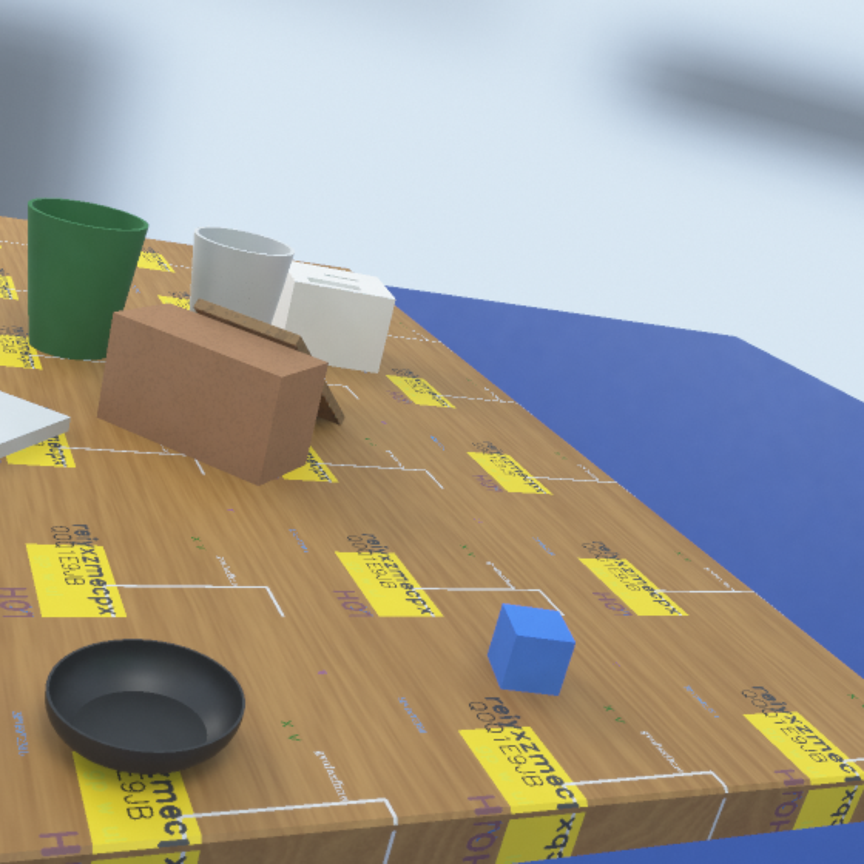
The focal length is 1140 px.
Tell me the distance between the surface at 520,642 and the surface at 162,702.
16.7 cm
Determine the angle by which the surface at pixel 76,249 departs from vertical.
7°
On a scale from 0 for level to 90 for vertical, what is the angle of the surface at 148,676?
43°
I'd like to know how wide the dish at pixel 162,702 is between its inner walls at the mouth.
7.3 cm
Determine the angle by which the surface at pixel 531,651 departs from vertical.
0°
